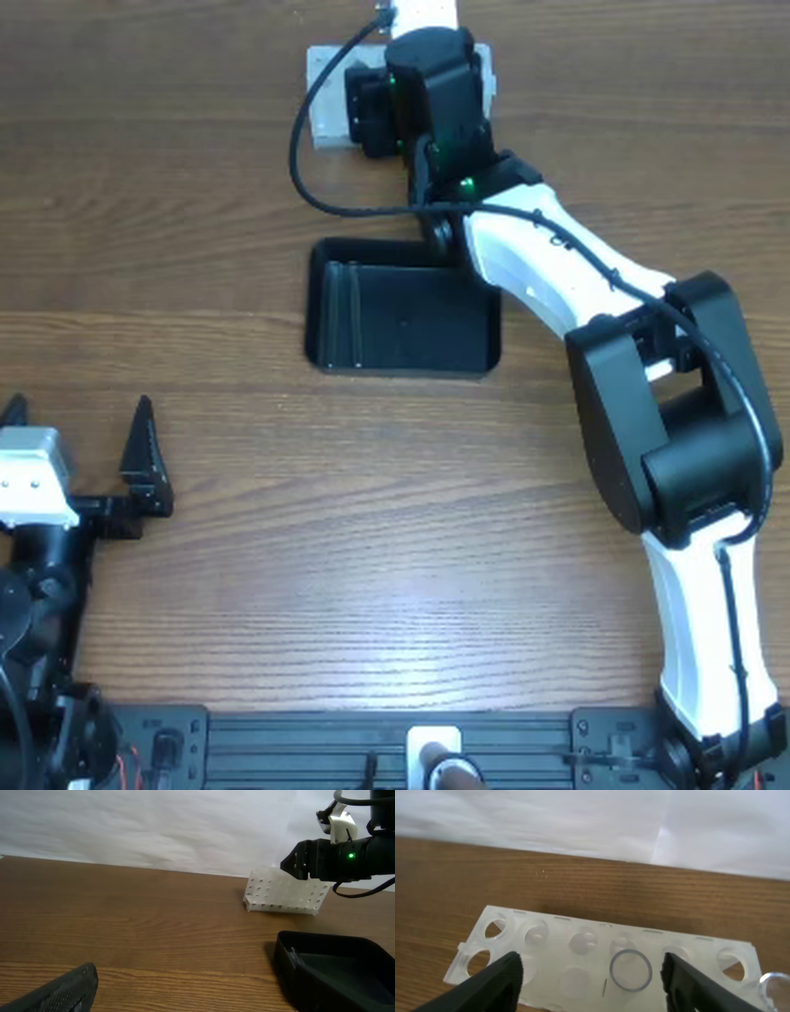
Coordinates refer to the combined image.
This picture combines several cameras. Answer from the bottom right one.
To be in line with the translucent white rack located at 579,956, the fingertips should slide 1.0 cm to the left.
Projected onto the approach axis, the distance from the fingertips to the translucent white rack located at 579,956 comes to 2.1 cm.
